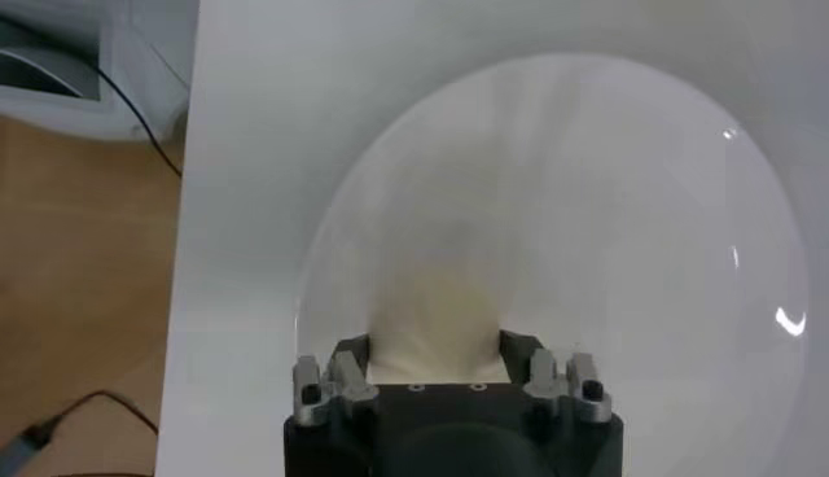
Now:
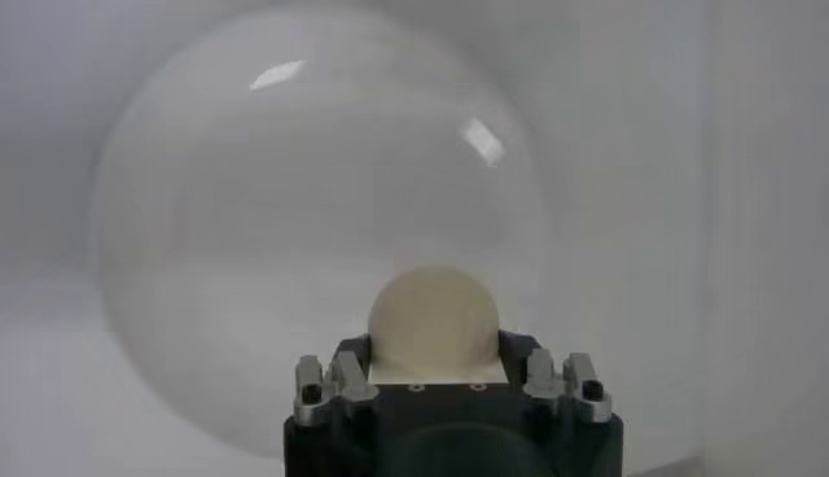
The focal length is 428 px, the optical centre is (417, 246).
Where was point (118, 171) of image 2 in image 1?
[333, 229]
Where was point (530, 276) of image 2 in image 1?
[757, 409]
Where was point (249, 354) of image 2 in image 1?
hidden
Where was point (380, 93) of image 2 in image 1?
[630, 170]
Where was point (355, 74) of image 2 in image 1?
[608, 144]
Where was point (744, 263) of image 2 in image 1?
out of view
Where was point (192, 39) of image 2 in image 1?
[432, 83]
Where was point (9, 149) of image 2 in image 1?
[228, 189]
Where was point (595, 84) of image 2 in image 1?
out of view
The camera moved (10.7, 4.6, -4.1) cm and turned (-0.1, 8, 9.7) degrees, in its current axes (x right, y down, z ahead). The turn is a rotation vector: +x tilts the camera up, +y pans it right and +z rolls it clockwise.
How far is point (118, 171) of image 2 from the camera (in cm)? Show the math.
Match in image 1: (333, 229)
Lens distortion: small
With the camera's turn undone = (333, 229) rotated by (0.1, -8, -9.7) degrees = (267, 248)
Disparity in x = 267 − 118 = 149 px
Pixels from centre = 267 − 417 = -150 px
Depth = (focal length × move right − pixels from centre × move ahead) ÷ disparity = (428 × 10.7 − (-150) × (-4.1)) ÷ 149 = (4579.6 − 615) ÷ 149 = 3964.6 ÷ 149 = 26.6 cm
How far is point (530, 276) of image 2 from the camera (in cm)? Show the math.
Match in image 1: (757, 409)
Lens distortion: small
With the camera's turn undone = (757, 409) rotated by (0.1, -8, -9.7) degrees = (688, 344)
Disparity in x = 688 − 530 = 158 px
Pixels from centre = 688 − 417 = 271 px
Depth = (focal length × move right − pixels from centre × move ahead) ÷ disparity = (428 × 10.7 − 271 × (-4.1)) ÷ 158 = (4579.6 − (-1111.1)) ÷ 158 = 5690.7 ÷ 158 = 36.0 cm
